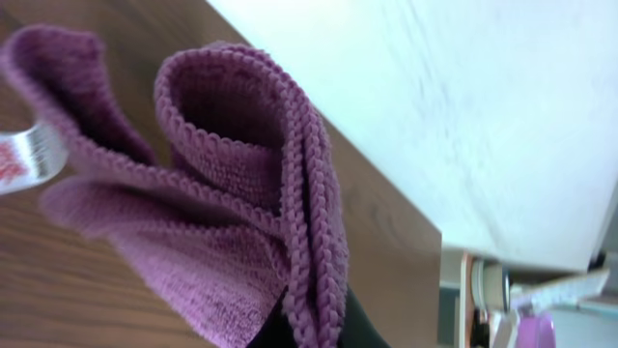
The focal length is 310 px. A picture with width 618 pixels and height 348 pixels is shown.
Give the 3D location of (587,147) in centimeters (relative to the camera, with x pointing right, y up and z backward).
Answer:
(44.1, 4.4, -49.6)

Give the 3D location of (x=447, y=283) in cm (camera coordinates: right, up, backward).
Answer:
(48.4, -38.7, -111.2)

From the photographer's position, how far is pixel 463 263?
1.120 meters

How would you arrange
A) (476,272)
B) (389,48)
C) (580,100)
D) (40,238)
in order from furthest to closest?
(476,272)
(580,100)
(389,48)
(40,238)

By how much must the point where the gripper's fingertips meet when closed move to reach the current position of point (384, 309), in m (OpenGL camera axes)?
(0.136, -0.216, -0.484)

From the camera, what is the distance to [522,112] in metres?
0.437

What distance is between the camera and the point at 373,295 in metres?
0.546

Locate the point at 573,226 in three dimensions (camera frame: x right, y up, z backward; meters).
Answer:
(0.674, -0.133, -0.800)

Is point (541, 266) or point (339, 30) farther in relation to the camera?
point (541, 266)

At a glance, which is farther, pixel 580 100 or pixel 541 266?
pixel 541 266

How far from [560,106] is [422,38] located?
23.7 centimetres

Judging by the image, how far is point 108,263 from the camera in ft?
0.721

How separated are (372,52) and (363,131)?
16.2 cm

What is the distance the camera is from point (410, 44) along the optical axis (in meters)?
0.352

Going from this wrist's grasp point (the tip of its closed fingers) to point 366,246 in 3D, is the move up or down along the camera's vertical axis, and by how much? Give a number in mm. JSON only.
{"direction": "down", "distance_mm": 87}

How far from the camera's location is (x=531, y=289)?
1174 millimetres

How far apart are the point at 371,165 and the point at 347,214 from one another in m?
0.124

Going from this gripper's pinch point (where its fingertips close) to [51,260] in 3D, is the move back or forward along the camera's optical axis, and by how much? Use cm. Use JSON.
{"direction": "forward", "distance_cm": 9.9}

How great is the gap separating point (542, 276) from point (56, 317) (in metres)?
1.491

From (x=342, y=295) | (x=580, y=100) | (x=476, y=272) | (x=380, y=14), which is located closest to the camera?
(x=342, y=295)

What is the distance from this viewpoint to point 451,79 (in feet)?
1.292

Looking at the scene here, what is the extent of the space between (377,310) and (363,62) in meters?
0.418

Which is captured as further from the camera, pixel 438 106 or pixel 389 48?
pixel 438 106

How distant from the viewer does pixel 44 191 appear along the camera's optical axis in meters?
0.194

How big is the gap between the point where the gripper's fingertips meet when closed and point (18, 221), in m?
0.193

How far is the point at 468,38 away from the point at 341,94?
0.164 meters

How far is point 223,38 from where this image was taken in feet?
1.030
